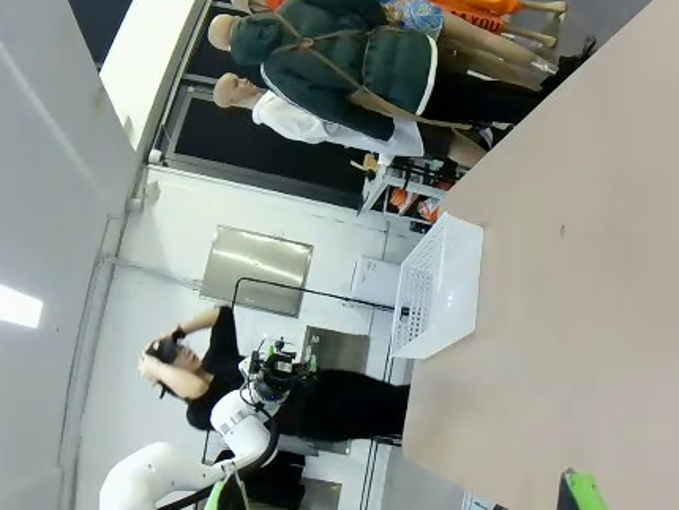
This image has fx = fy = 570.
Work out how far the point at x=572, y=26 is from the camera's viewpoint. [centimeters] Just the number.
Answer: 264.7
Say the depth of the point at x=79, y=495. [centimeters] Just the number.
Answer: 367.0
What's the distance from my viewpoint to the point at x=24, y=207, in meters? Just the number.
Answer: 2.504
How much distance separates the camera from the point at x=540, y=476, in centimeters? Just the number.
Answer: 58.4
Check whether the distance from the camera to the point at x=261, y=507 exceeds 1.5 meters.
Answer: Yes.
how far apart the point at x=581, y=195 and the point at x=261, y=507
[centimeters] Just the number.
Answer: 364.2
